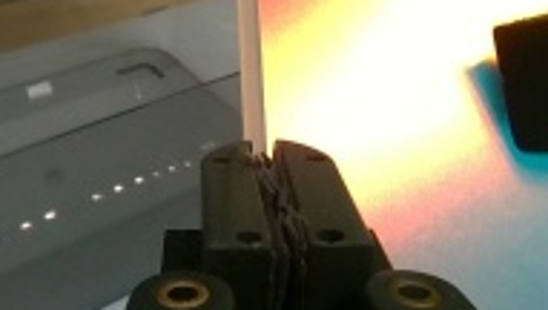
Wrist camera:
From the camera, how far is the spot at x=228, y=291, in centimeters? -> 7 centimeters
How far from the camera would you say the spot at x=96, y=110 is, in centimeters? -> 34 centimeters
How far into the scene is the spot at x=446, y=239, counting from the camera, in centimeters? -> 12 centimeters
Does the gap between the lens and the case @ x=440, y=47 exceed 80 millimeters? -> Yes
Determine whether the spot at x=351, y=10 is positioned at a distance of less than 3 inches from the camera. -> No
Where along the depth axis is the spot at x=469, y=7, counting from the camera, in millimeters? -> 136 millimeters
